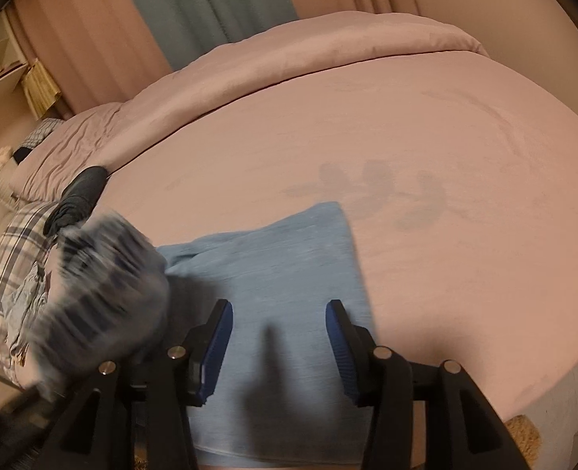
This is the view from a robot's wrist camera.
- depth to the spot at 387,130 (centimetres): 27.1
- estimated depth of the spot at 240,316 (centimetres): 16.9
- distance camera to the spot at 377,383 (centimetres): 6.7
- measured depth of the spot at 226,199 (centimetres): 28.9
